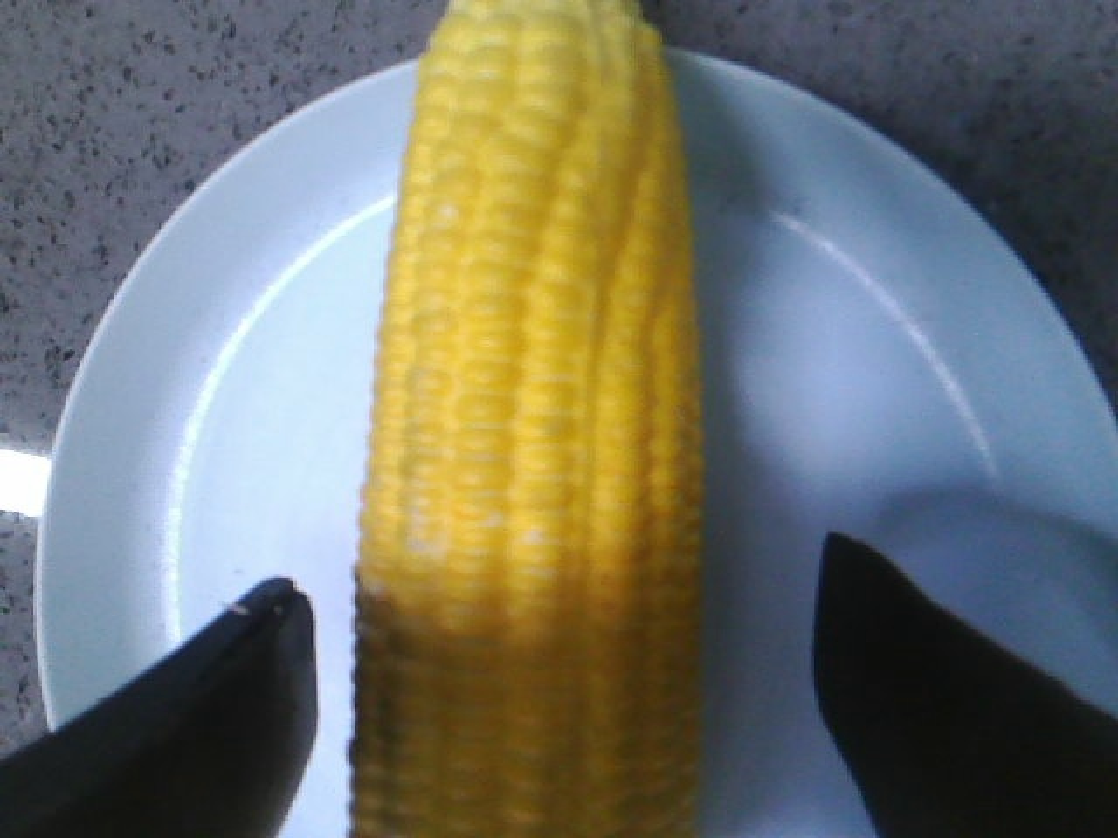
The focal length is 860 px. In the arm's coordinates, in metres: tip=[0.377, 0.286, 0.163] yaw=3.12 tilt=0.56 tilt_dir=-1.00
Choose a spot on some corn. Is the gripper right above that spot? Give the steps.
Corn: at (530, 563)
Spot straight below the gripper: (575, 634)
Error right in the image ≈ 0.001 m
Error up in the image ≈ 0.011 m
Image right, in the arm's axes = (cos(yaw), sin(yaw)) = (cos(3.12), sin(3.12)) = (-1.000, 0.022)
Image up, in the arm's axes = (-sin(yaw), cos(yaw)) = (-0.022, -1.000)
Move = error right × image right + error up × image up = 0.001 × (-1.000, 0.022) + 0.011 × (-0.022, -1.000) = (-0.001, -0.011) m
New position = tip + move = (0.377, 0.286) + (-0.001, -0.011) = (0.376, 0.275) m
Length of the move = √((-0.001)² + (-0.011)²) = 0.011 m
Lined up (within 0.02 m)? 0.011 < 0.02, so yes
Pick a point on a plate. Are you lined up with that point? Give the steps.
Plate: at (891, 362)
Spot straight below the gripper: (575, 634)
Error right in the image ≈ 0.043 m
Error up in the image ≈ 0.037 m
Image right, in the arm's axes = (cos(yaw), sin(yaw)) = (cos(3.12), sin(3.12)) = (-1.000, 0.022)
Image up, in the arm's axes = (-sin(yaw), cos(yaw)) = (-0.022, -1.000)
Move = error right × image right + error up × image up = 0.043 × (-1.000, 0.022) + 0.037 × (-0.022, -1.000) = (-0.044, -0.036) m
New position = tip + move = (0.377, 0.286) + (-0.044, -0.036) = (0.333, 0.250) m
Length of the move = √((-0.044)² + (-0.036)²) = 0.057 m
Lined up (within 0.02 m)? 0.057 ≥ 0.02, so no
